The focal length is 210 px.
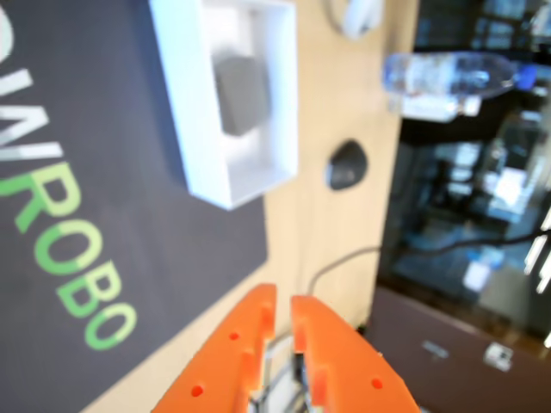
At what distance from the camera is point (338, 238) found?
1.555ft

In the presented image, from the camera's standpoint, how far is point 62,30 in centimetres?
14.7

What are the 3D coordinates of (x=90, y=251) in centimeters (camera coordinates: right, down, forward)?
(-16.1, 4.1, 19.1)

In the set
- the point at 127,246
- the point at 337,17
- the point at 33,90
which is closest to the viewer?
the point at 33,90

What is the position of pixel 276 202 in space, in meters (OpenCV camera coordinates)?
(0.011, -0.005, 0.326)

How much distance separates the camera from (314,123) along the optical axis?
33.7cm

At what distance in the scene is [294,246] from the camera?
0.38 metres

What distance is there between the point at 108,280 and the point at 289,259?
0.26m

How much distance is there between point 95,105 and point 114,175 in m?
0.06

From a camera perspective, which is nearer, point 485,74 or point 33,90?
point 33,90

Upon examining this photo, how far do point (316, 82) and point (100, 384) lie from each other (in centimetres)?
46.4

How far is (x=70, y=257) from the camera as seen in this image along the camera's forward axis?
0.18 meters

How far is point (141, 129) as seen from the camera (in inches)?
7.62

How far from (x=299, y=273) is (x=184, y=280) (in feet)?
0.74

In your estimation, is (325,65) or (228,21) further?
(325,65)

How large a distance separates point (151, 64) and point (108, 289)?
0.21m

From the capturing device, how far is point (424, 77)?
1.206 feet

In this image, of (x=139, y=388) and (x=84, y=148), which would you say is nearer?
(x=84, y=148)

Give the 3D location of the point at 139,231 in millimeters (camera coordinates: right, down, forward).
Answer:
(-131, 25, 212)

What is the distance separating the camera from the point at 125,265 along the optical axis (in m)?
0.21

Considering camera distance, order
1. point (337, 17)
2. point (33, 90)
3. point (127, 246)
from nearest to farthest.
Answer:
point (33, 90)
point (127, 246)
point (337, 17)

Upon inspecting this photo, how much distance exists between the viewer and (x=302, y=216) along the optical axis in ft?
1.23

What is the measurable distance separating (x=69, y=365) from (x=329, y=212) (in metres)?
0.41
